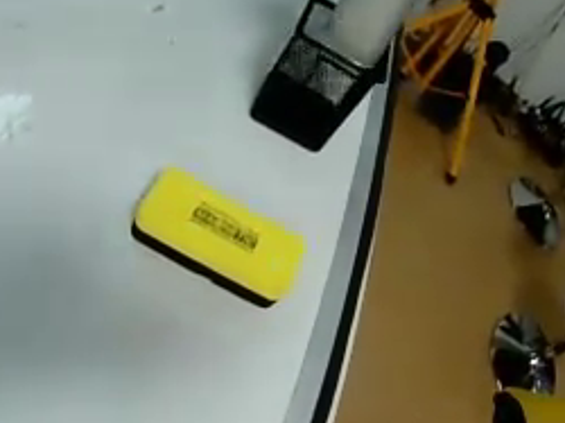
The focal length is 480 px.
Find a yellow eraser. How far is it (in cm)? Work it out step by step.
Location: (200, 227)
Edge pixels: (146, 197), (292, 279)
Size in the image = √((292 − 146)² + (279 − 197)²) = 167 px
True size ≈ 10.9 cm
Distance from the camera = focal length × true size / size in the image = 480 × 10.9 / 167 = 31.3 cm
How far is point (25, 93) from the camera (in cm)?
35.1
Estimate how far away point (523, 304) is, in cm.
151.3
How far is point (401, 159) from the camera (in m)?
1.708
